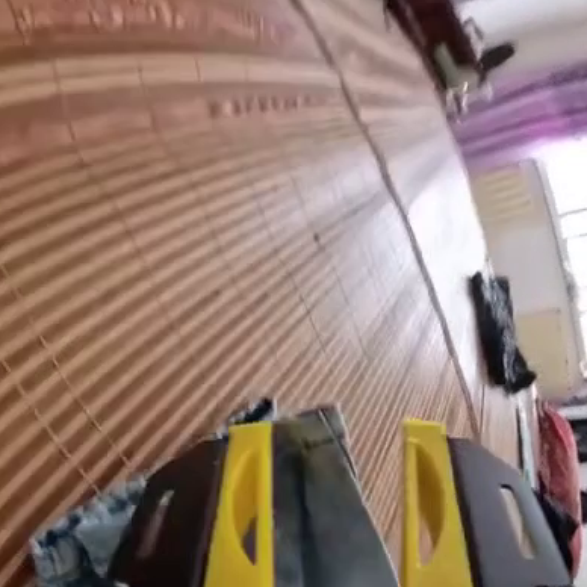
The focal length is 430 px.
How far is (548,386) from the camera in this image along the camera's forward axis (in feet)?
13.920

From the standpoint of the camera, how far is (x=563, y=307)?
408.4 cm

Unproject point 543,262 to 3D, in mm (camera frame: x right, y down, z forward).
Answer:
(2539, -451, 4071)

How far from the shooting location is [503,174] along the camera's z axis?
3993 mm

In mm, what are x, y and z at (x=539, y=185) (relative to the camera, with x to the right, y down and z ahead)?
(2341, -1197, 3875)

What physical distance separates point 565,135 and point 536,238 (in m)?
1.088

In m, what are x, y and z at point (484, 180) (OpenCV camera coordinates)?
(1.850, -1.212, 4.101)

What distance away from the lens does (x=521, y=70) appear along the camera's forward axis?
11.393 ft

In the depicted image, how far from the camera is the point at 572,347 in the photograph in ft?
13.477

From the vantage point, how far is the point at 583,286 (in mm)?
3989

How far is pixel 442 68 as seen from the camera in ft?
6.502

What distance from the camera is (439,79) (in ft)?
6.564

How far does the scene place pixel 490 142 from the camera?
150.90 inches
